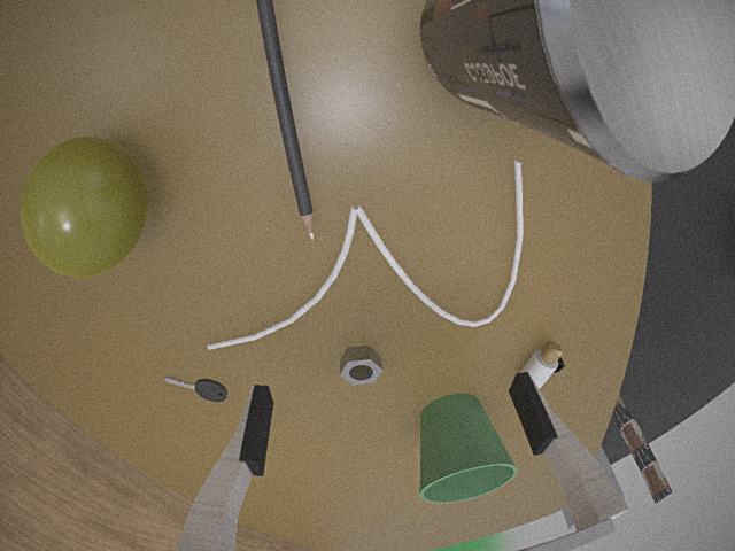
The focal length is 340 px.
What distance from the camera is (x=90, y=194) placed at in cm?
10.3

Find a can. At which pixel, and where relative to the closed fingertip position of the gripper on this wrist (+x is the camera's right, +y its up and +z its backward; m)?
(595, 74), offset (0.030, 0.083, 0.086)

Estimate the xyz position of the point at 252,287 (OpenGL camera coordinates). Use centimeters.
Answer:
(-7.0, -0.7, -19.9)

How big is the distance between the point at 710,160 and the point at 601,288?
1742 mm

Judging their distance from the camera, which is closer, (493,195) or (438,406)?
(493,195)

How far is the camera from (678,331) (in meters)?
1.652

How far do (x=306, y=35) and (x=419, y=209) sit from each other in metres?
0.105

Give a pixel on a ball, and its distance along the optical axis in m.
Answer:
[84, 207], 0.102 m

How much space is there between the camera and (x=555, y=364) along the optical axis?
0.780 feet

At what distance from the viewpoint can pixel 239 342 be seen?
218 millimetres

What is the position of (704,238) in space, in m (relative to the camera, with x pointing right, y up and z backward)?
(1.862, 0.206, -1.233)

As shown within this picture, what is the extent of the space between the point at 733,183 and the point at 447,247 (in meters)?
2.175

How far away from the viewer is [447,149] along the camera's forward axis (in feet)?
0.525

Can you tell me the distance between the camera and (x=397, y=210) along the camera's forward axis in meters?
0.178

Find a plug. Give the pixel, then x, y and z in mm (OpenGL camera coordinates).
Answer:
(543, 363), at (136, -68, -236)

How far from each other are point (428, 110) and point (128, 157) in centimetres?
14.3

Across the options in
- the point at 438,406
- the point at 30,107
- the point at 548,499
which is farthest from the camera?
the point at 548,499

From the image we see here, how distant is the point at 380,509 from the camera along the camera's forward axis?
0.444 meters

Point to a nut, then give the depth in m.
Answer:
(361, 371), 0.239 m

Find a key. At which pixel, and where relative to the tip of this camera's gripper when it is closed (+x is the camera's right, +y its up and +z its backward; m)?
(203,388), offset (-0.145, -0.046, -0.117)

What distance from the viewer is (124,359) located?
231mm

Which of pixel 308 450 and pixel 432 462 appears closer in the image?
pixel 432 462

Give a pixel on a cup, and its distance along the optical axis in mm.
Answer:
[461,449], 221 mm
